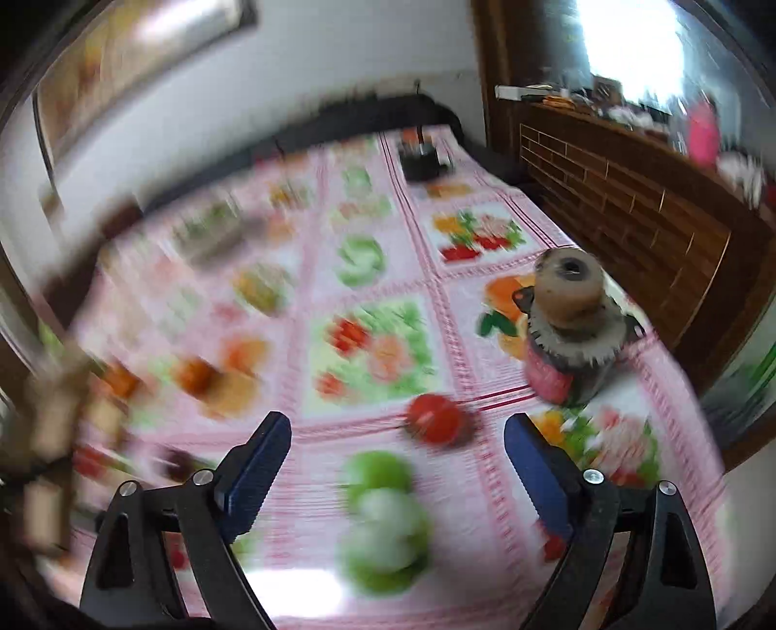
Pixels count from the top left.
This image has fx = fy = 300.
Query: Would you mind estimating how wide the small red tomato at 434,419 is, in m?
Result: 0.033 m
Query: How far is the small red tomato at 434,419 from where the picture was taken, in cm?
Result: 15.1 cm
